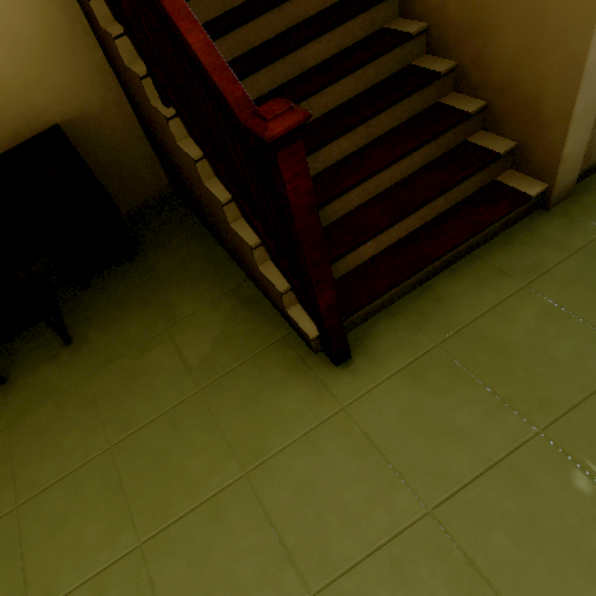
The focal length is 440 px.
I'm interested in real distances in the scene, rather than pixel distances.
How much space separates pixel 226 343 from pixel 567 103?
183cm

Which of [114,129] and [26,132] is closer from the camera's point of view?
[26,132]

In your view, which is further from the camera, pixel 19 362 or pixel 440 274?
pixel 19 362

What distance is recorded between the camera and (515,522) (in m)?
1.50

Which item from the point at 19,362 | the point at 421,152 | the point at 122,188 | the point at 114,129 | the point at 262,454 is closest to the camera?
the point at 262,454

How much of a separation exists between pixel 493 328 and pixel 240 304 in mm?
1237

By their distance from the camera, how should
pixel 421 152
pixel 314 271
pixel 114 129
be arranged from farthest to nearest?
pixel 114 129, pixel 421 152, pixel 314 271

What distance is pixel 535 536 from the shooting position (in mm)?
1464

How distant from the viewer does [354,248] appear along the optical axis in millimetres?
2094

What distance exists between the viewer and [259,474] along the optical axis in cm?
176

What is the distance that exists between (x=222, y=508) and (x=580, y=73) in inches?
87.4

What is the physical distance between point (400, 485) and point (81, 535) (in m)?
1.33

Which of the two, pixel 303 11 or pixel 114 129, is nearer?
pixel 303 11

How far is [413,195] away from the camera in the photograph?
87.6 inches

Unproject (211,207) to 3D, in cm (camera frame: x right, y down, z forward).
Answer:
(-47, -48, 233)

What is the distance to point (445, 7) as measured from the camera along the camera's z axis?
2228 millimetres

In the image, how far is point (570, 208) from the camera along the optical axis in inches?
93.0

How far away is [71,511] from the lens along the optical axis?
180cm

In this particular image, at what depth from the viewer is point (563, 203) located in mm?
2396

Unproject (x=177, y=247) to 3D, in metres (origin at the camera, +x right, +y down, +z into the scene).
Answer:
(-0.82, -0.34, 2.89)

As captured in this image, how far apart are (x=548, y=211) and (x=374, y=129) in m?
0.97

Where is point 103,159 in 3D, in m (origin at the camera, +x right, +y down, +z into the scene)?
(-1.37, -0.96, 2.96)

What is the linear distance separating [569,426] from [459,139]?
4.83ft
